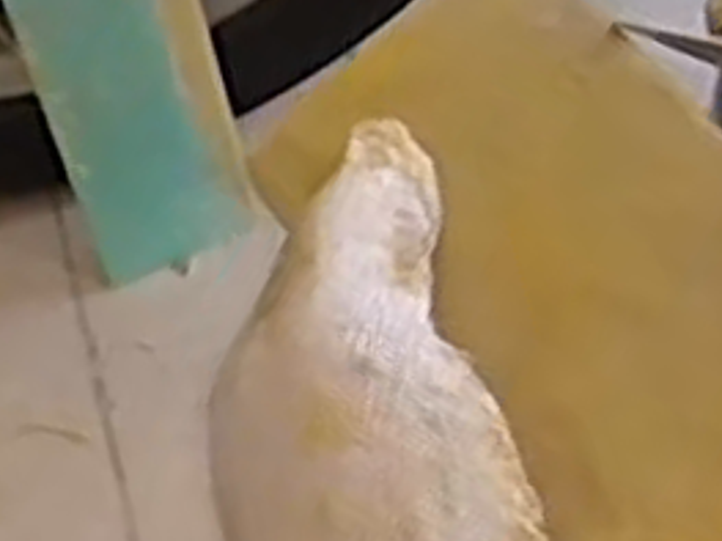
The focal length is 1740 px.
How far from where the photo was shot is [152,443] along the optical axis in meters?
1.00

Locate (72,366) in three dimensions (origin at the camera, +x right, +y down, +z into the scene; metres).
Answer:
(-0.166, 0.056, 1.011)

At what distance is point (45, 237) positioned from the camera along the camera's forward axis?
3.502ft

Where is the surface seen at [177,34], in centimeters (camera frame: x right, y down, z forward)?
(-10.1, -13.0, 97.4)

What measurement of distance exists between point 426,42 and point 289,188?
0.05 metres

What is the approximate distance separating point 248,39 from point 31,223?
17.5cm

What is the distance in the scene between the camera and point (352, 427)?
12.89 inches

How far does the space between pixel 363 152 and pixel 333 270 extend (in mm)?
39

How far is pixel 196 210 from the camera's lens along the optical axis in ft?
3.42

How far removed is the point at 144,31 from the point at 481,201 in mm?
600

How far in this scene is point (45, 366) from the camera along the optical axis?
1.01 m

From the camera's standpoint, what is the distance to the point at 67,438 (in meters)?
0.99

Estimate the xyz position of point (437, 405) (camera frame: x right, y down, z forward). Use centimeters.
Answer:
(1.5, 2.6, 33.2)

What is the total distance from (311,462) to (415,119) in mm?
101

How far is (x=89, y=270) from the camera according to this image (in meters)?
1.05

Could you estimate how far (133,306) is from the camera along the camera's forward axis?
1037 millimetres

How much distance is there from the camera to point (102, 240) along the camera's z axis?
1.03 meters
